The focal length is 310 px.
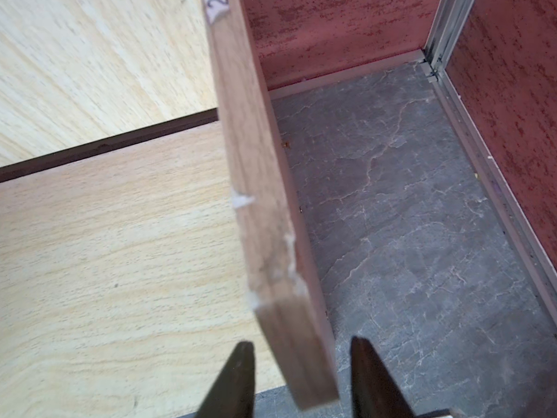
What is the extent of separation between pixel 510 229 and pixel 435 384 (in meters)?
0.213

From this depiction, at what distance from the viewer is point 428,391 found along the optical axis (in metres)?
0.361

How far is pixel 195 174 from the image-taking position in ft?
0.650

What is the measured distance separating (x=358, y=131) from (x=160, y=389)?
0.407 meters

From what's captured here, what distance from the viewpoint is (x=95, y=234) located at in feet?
0.643

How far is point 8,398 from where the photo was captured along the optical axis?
0.574ft

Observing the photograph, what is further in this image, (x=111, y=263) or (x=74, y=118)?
(x=111, y=263)

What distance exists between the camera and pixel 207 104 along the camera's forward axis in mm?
172

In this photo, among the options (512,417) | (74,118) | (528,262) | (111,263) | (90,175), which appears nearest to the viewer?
(74,118)

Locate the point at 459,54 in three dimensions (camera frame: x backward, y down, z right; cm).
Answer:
(-48.2, -24.1, 30.3)

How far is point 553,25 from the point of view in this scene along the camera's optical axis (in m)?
0.312

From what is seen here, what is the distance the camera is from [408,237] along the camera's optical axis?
0.413 meters

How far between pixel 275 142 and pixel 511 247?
1.449ft

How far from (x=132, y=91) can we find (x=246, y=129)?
0.111m

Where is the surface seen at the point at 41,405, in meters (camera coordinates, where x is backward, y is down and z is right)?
(-0.172, 0.090, -0.117)

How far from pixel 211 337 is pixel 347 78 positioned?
1.508ft

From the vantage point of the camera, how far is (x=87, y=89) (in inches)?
5.84

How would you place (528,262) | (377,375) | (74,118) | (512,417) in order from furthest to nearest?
1. (528,262)
2. (512,417)
3. (74,118)
4. (377,375)

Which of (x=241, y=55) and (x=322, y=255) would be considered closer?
(x=241, y=55)

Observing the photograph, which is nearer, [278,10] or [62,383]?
[62,383]

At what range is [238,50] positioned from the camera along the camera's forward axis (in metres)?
0.080

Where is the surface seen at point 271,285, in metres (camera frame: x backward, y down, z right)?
(-0.060, 0.013, -0.001)

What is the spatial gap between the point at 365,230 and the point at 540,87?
0.889ft
